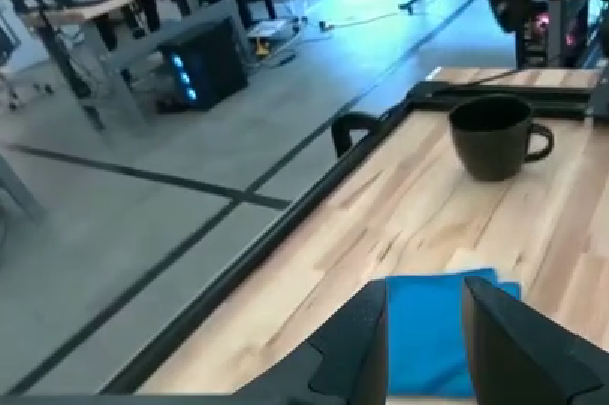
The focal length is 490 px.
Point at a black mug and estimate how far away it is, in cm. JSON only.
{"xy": [494, 133], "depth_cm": 61.5}
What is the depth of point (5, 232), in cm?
272.3
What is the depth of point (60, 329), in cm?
195.1
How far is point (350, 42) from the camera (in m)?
4.280
